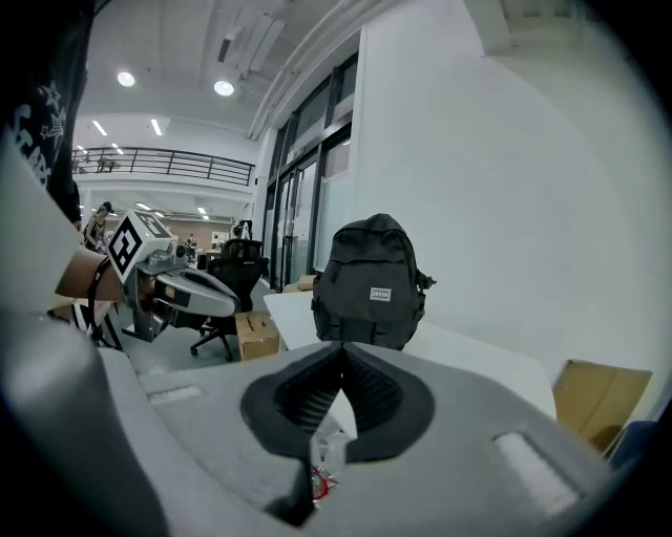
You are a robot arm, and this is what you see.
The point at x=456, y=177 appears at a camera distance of sixty-four centimetres.
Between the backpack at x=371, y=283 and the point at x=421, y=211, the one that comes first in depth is the backpack at x=371, y=283.
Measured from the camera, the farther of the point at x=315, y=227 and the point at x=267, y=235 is the point at x=267, y=235.
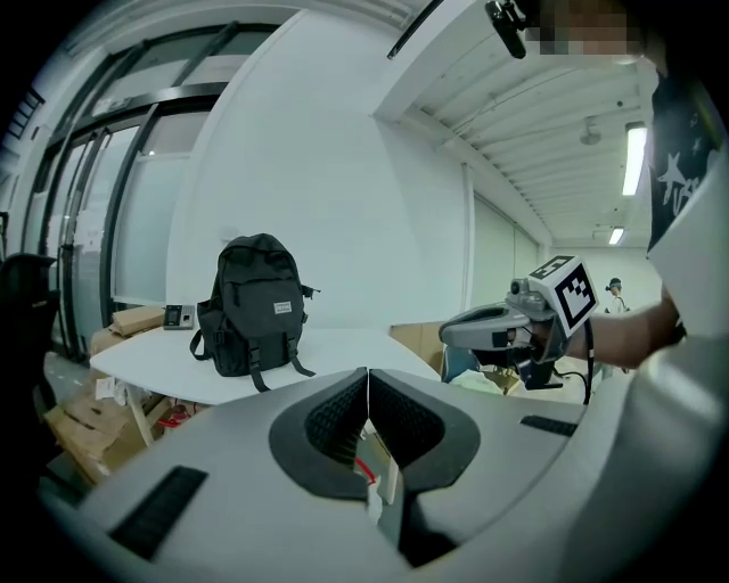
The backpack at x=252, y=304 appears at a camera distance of forty-one centimetres.
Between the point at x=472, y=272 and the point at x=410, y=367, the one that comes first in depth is the point at x=410, y=367.
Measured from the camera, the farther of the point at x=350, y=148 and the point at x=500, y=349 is the point at x=350, y=148.
